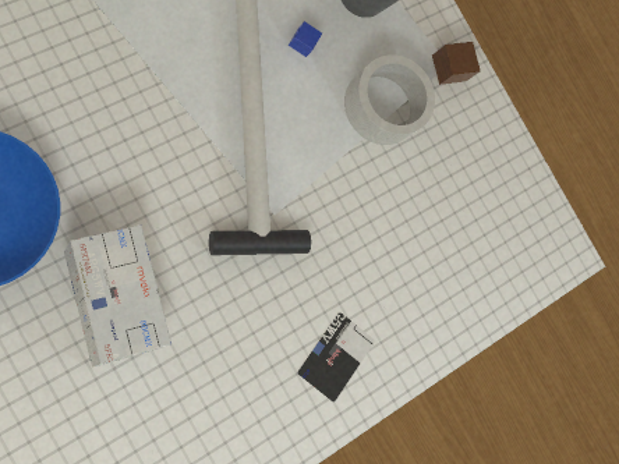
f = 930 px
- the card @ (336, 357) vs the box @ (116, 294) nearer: box
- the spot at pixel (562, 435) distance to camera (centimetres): 205
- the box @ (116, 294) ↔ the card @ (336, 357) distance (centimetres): 27
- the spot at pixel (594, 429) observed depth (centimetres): 208
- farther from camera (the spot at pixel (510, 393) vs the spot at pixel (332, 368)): spot at pixel (510, 393)
